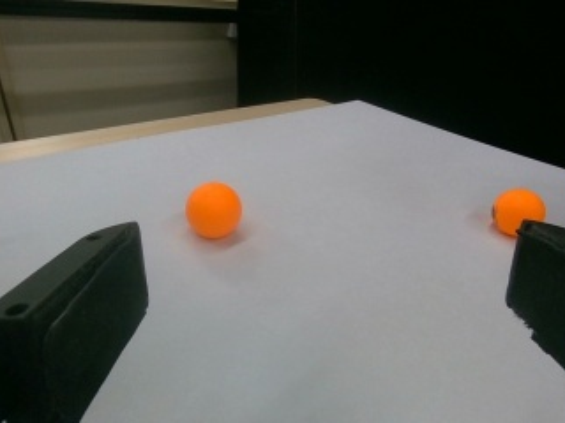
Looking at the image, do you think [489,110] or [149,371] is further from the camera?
[489,110]

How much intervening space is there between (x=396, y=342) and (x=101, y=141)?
39.9 cm

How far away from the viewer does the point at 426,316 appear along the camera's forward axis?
23.5cm

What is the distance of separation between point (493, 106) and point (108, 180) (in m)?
0.834

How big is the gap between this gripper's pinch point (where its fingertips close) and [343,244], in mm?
183

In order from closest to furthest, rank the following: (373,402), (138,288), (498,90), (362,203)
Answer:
(138,288) → (373,402) → (362,203) → (498,90)

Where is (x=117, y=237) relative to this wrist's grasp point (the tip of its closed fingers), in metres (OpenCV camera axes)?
(-0.045, -0.002, -0.035)

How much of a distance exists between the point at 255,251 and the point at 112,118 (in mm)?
1472

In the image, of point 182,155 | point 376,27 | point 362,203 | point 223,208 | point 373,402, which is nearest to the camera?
point 373,402

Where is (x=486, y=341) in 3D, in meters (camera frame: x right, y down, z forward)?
(0.120, 0.076, 0.222)

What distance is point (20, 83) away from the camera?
49.98 inches

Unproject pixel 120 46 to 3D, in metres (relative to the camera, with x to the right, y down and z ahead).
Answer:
(-0.603, -0.617, 1.433)

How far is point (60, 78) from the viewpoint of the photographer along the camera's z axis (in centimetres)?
134.4

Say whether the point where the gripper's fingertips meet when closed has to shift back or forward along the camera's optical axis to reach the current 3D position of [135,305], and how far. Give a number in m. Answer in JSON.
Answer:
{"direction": "back", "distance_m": 0.031}

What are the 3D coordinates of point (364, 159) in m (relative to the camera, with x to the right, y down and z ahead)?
(0.095, -0.060, 0.443)

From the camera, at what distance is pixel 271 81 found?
141.7 cm

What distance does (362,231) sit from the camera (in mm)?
311

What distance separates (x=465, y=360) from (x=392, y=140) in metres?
0.352

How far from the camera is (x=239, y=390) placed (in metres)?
0.181

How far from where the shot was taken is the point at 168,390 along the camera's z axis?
0.582ft

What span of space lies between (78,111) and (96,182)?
1.303 m

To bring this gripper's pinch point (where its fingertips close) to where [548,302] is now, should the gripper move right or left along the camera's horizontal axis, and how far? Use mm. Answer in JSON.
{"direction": "right", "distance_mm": 40}

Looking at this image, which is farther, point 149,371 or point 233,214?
point 233,214

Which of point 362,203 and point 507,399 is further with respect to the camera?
point 362,203

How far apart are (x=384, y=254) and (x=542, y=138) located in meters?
0.705

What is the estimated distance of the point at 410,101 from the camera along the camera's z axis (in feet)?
3.302

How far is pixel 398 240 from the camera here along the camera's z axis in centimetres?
30.4
